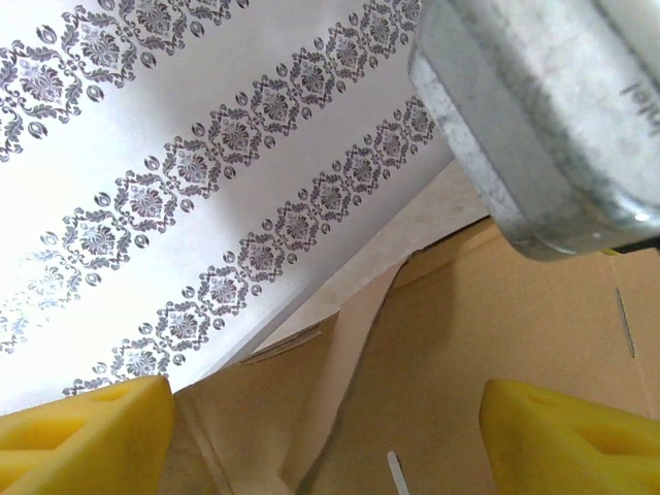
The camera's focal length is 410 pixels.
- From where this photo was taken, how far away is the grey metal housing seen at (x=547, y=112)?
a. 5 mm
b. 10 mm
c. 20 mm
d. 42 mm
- d
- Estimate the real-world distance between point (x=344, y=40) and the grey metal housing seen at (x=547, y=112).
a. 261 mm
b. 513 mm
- b
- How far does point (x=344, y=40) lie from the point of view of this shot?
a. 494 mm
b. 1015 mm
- a
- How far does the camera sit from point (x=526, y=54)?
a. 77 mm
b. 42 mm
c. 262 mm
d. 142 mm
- b
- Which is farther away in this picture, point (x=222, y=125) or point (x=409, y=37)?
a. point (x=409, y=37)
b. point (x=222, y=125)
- a
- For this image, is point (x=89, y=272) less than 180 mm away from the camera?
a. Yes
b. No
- b
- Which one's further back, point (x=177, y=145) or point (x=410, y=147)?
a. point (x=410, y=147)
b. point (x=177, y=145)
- a
